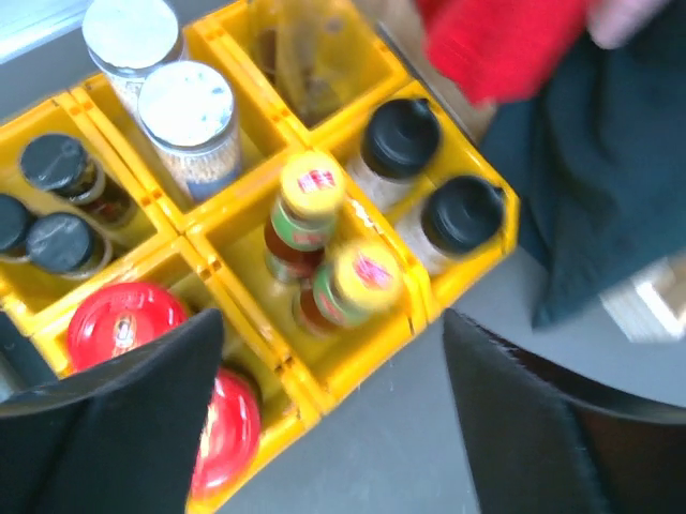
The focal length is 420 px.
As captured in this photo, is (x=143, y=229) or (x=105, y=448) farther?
(x=143, y=229)

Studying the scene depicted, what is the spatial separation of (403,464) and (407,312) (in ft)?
0.471

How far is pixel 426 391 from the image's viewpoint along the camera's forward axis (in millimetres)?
397

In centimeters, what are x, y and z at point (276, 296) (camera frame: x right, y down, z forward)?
(-6.1, 3.3, 38.6)

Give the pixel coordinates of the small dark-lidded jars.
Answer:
(54,161)

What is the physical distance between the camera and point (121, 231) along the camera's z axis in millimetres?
373

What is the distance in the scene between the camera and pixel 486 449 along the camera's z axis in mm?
103

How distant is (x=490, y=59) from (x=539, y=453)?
0.196 meters

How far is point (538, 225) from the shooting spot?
40.4 centimetres

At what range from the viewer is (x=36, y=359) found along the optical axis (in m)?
0.358

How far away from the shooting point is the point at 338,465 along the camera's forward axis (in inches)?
14.58

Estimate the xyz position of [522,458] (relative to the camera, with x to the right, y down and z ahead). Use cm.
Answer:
(3.5, 3.9, 8.2)

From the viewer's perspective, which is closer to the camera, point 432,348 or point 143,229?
point 143,229

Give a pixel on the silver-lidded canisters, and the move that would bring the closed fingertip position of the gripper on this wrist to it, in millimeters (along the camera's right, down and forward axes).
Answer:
[184,102], offset (-92, -116, 103)

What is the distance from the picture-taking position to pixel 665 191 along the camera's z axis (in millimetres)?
245

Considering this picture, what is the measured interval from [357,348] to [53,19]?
0.446 metres

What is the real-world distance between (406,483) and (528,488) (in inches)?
13.35

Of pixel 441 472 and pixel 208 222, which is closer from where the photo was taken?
pixel 208 222

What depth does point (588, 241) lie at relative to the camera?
1.022 feet
